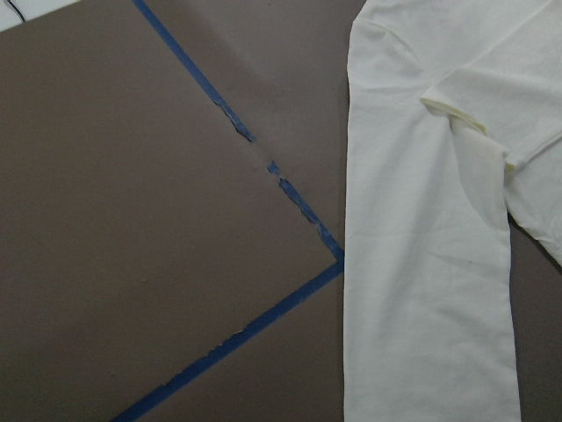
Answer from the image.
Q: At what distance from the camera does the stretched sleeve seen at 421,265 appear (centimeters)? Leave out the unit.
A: 34.4
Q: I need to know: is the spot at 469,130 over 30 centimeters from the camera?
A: Yes.
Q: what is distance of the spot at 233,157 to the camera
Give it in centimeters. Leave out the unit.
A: 37.6
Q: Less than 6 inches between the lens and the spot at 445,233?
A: No.
